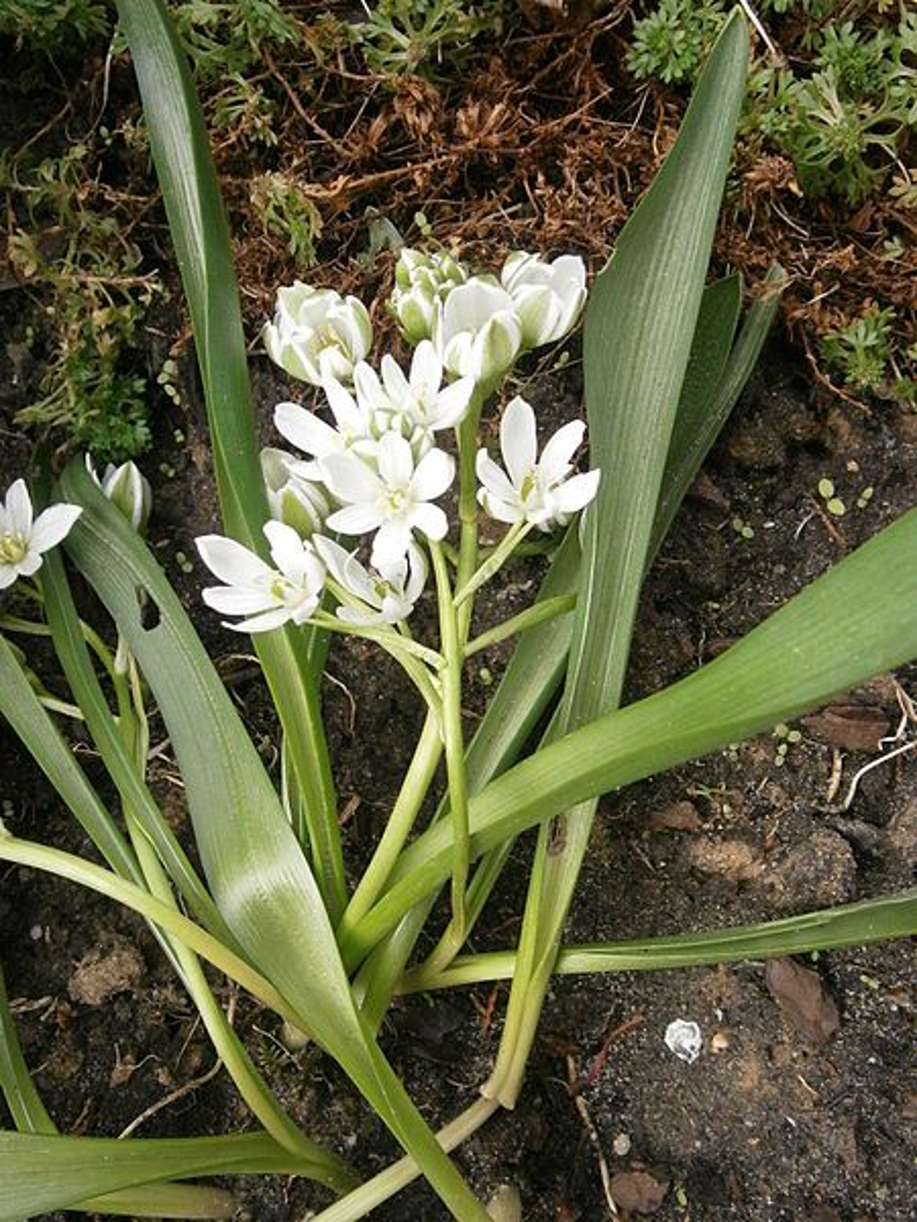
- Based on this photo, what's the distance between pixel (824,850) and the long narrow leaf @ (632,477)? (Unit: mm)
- 124 mm
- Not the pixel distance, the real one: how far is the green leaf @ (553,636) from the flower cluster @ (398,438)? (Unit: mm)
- 98 mm
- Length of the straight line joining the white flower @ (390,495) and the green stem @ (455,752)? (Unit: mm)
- 62 mm
